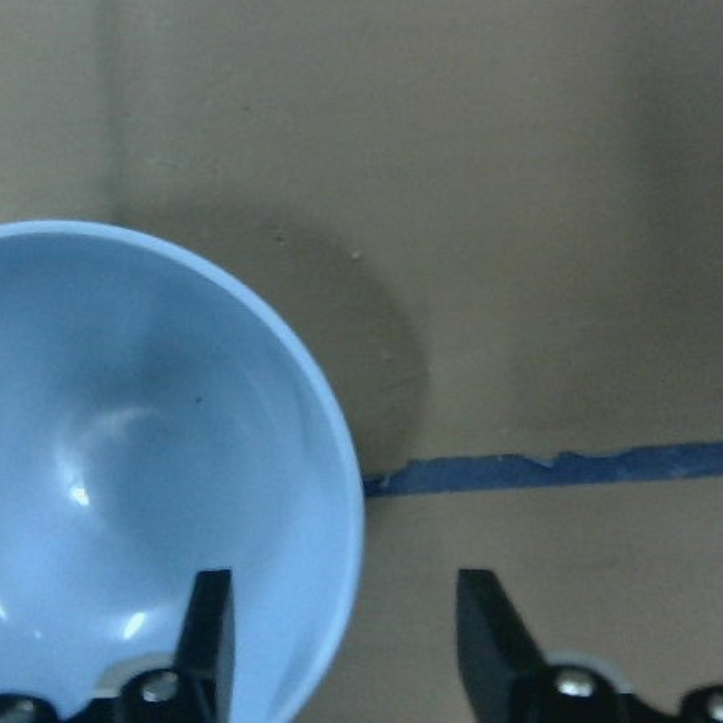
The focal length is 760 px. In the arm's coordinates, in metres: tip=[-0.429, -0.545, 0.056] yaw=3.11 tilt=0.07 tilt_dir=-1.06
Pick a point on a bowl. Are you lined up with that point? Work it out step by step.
Bowl: at (55, 418)
Spot straight below the gripper: (350, 580)
Error right in the picture: about -0.081 m
Error up in the picture: about 0.031 m
Picture right, in the arm's axes = (cos(yaw), sin(yaw)) = (cos(3.11), sin(3.11)) = (-1.000, 0.032)
Picture up, in the arm's axes = (-sin(yaw), cos(yaw)) = (-0.032, -1.000)
Move = error right * picture right + error up * picture up = -0.081 * (-1.000, 0.032) + 0.031 * (-0.032, -1.000) = (0.080, -0.034) m
Target = tip + move = (-0.429, -0.545) + (0.080, -0.034) = (-0.349, -0.579) m
Length of the move = sqrt(0.080^2 + (-0.034)^2) = 0.087 m
Lined up (within 0.02 m)? 0.087 >= 0.02, so no
